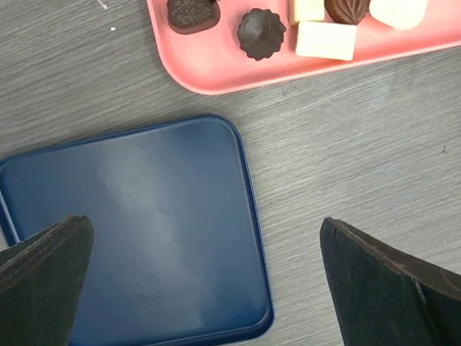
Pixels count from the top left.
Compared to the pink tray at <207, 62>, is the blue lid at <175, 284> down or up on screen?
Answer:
down
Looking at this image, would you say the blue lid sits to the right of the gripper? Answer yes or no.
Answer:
no
